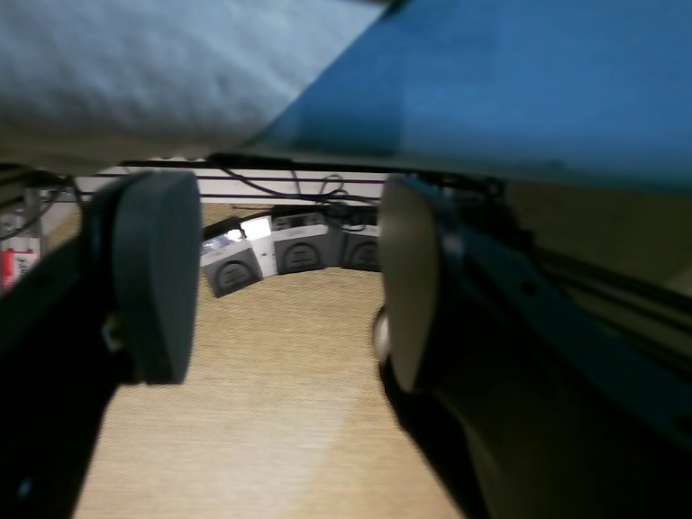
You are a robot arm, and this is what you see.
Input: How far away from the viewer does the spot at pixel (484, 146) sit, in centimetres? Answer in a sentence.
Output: The range from the camera to the spot at pixel (484, 146) is 16.7 cm.
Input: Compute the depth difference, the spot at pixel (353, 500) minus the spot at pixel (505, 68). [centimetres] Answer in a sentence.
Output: Relative to the camera, the spot at pixel (353, 500) is deeper than the spot at pixel (505, 68) by 89.9 cm.
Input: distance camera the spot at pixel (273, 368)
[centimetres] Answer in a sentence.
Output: Along the camera's viewing axis, the spot at pixel (273, 368) is 94.0 cm out.
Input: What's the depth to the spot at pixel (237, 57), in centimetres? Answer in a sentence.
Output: In camera coordinates, the spot at pixel (237, 57) has a depth of 13.3 cm.
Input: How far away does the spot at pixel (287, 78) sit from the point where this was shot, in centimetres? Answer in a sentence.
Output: The distance between the lens and the spot at pixel (287, 78) is 13.9 cm.
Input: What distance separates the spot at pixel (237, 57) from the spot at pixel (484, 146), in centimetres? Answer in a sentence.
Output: The spot at pixel (237, 57) and the spot at pixel (484, 146) sit about 8.4 cm from each other.
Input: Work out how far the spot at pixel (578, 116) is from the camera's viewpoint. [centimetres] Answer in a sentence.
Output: From where the picture was taken, the spot at pixel (578, 116) is about 17.4 cm away.
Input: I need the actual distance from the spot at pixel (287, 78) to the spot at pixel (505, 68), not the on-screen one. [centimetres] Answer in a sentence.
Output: Measured in 3D, the distance from the spot at pixel (287, 78) to the spot at pixel (505, 68) is 7.1 cm.
